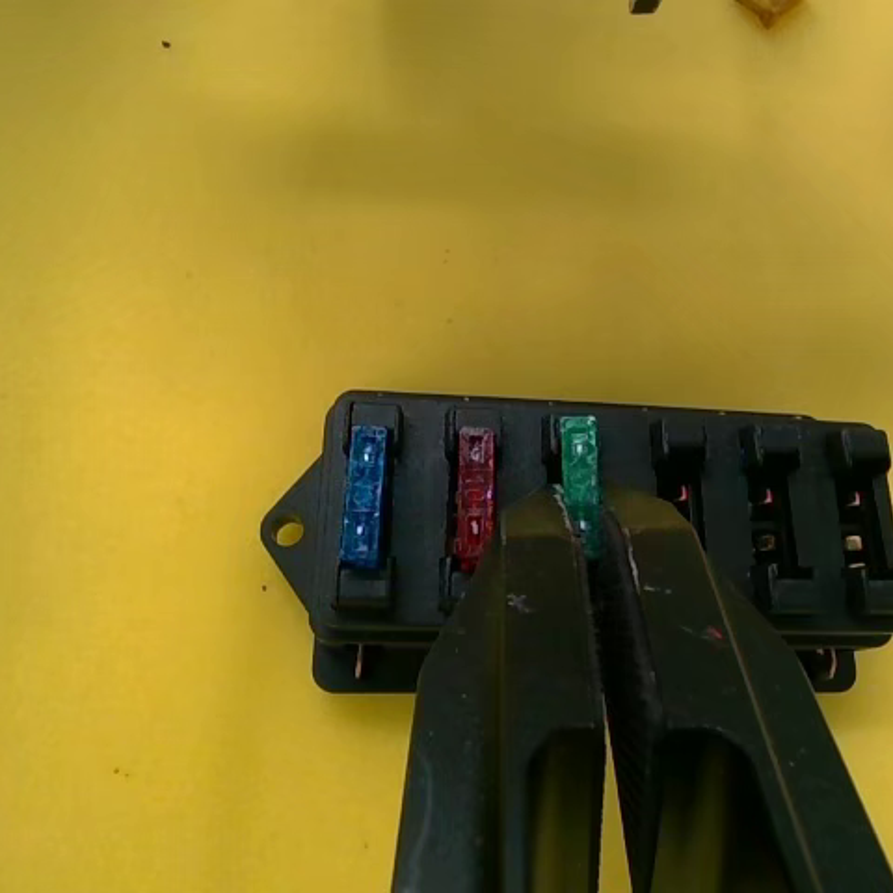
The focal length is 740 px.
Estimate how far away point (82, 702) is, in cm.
11.1
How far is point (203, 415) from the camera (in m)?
0.127
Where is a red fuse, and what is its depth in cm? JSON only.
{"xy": [473, 473], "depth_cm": 11.4}
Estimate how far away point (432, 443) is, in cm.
11.7
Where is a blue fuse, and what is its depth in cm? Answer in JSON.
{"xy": [367, 451], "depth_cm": 11.1}
